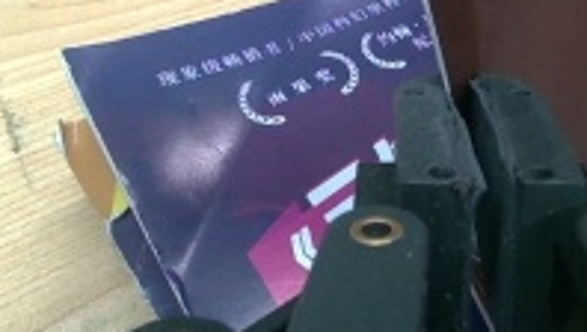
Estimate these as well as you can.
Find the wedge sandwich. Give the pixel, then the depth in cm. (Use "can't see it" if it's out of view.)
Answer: can't see it
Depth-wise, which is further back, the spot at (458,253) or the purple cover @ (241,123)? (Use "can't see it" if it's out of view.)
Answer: The purple cover @ (241,123).
